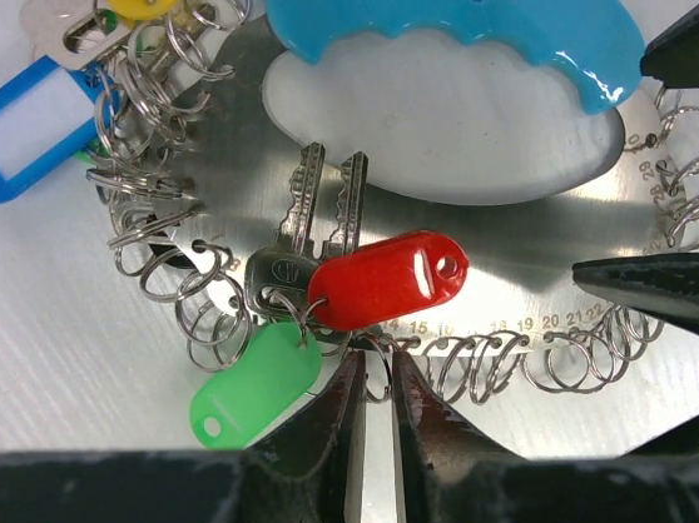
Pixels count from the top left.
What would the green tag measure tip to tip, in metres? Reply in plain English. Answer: Estimated 0.046 m.
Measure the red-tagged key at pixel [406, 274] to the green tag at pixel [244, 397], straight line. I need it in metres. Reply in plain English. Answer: About 0.059 m apart.
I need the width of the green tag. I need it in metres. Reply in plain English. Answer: Maybe 0.019 m.
